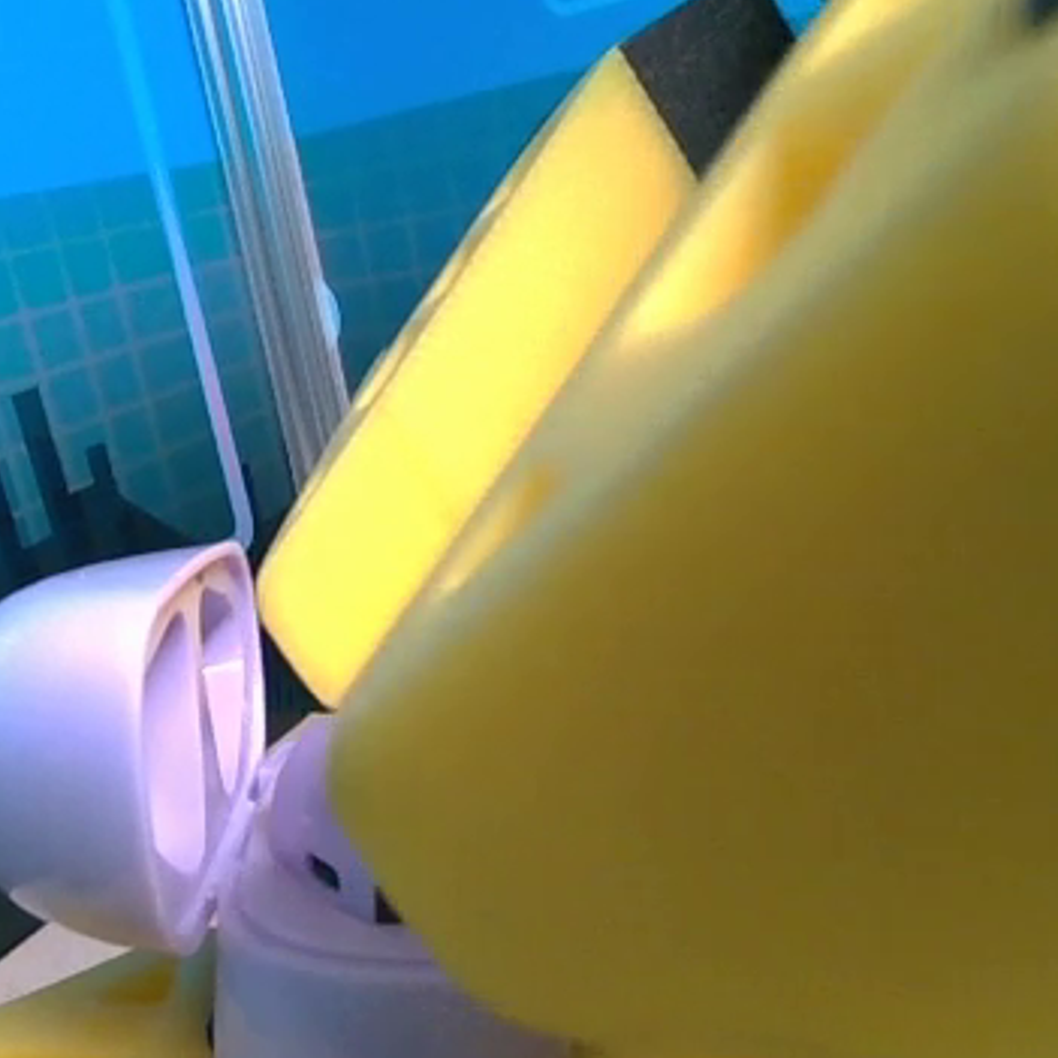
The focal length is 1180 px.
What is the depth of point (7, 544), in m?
0.67
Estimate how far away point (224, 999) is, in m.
0.07
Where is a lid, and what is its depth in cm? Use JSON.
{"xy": [103, 700], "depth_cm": 7.4}
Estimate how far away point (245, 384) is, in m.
0.82
